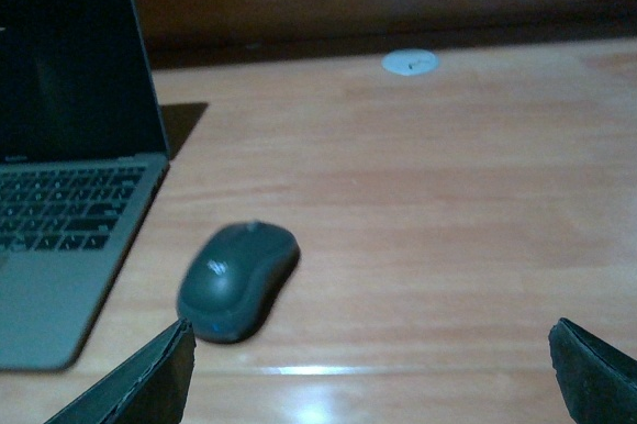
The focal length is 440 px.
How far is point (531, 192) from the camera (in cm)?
35.0
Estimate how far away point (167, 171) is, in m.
0.404
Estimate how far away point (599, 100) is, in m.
0.434
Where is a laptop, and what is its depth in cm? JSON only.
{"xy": [47, 222], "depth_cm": 34.9}
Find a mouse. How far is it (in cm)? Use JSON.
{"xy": [236, 280], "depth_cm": 26.5}
